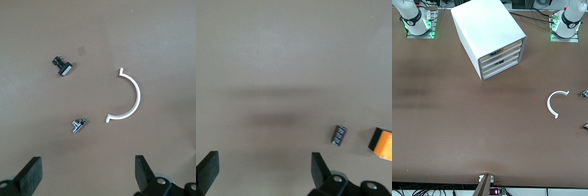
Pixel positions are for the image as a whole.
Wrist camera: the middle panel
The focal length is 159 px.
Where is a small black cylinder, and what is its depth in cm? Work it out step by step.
Pixel: (339, 135)
Endpoints: (335, 145), (342, 125)
Size in pixels = √((342 - 335)² + (145 - 125)²) = 21 px
Real size ≈ 6.6 cm
Depth = focal length · real size / size in pixels = 159 · 6.6 / 21 = 50.0 cm
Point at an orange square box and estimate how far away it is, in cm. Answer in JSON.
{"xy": [389, 146], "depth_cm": 46.4}
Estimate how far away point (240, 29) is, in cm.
44.9
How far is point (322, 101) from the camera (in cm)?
49.5
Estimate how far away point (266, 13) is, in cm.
44.1
